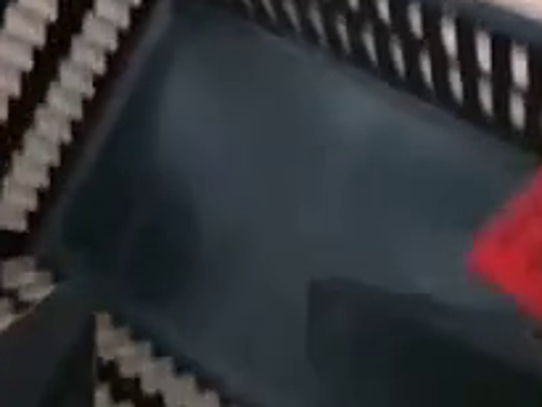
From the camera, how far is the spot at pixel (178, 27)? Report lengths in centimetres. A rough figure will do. Approximately 23 centimetres.
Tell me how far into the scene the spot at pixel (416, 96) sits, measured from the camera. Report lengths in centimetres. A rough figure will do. Approximately 20 centimetres.
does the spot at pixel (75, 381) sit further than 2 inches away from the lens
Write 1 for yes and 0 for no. 1
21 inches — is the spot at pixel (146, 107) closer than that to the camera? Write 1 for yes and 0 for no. 1
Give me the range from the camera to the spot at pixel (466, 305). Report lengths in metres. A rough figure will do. Approximately 0.20 metres.
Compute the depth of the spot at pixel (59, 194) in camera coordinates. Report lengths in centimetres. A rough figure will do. Approximately 23 centimetres.
